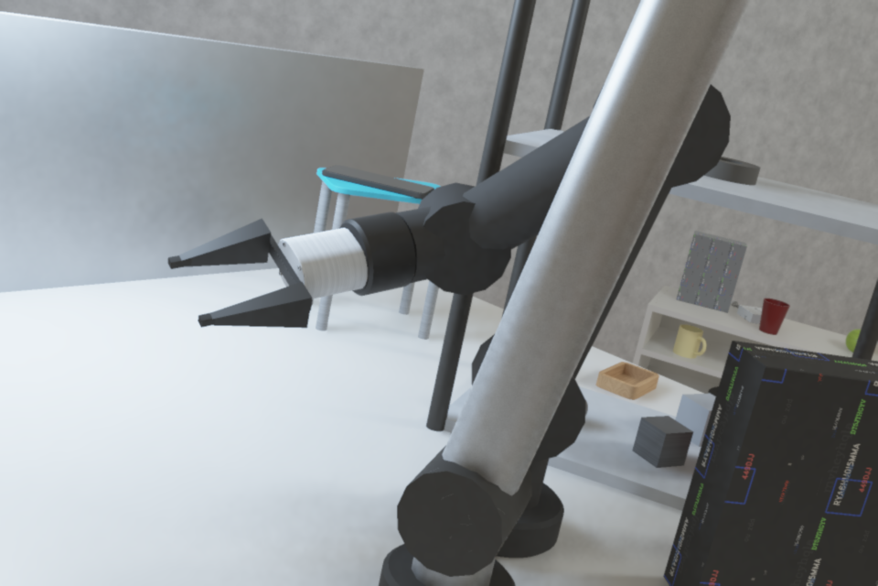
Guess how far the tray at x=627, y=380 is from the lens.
140.9 centimeters
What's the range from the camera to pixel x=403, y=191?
133.6 centimeters
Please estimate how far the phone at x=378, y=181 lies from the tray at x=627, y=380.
44.9 centimeters
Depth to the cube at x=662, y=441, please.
109.5 centimeters
